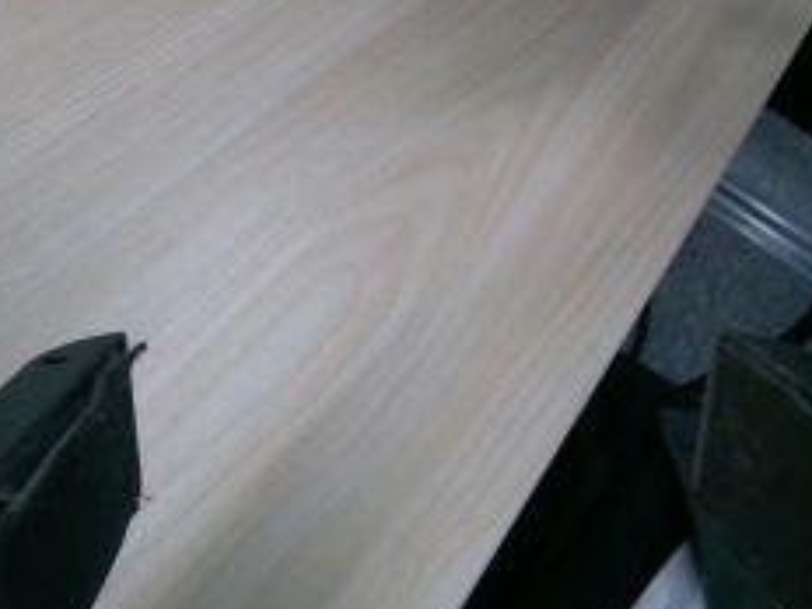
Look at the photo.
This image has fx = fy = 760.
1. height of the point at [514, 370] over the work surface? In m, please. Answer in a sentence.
Its height is 0.000 m.
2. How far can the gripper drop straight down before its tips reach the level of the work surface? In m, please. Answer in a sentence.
I'd estimate 0.053 m.
